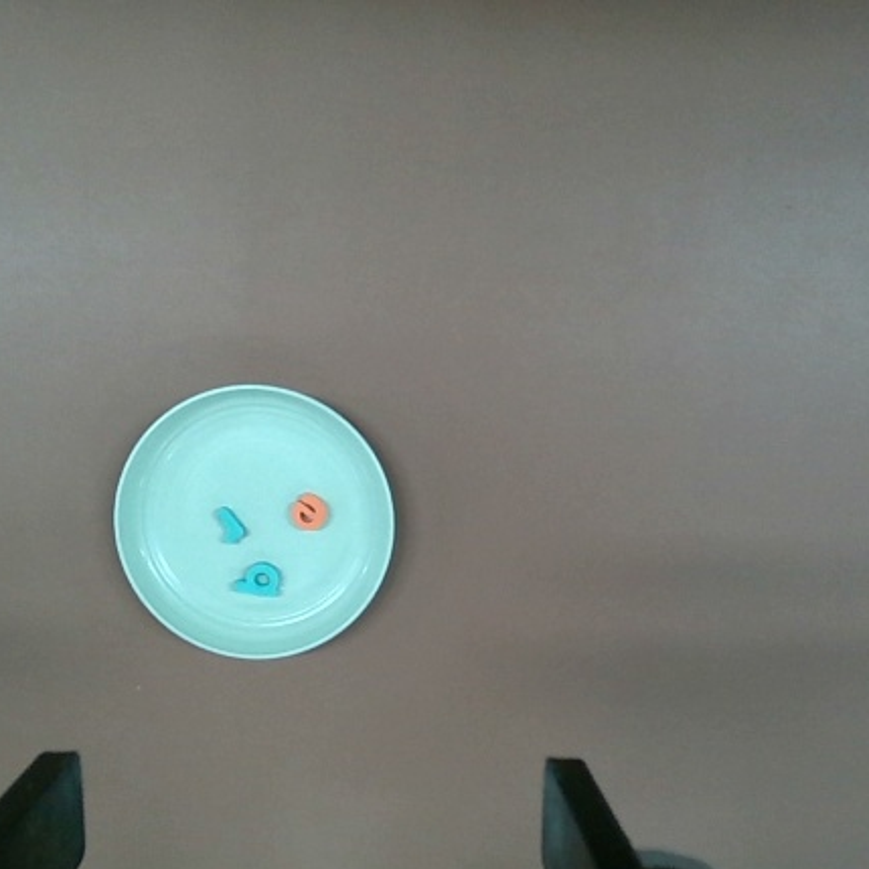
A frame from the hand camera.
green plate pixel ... (165, 547)
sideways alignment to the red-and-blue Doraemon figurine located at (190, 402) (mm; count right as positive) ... Red-and-blue Doraemon figurine not visible
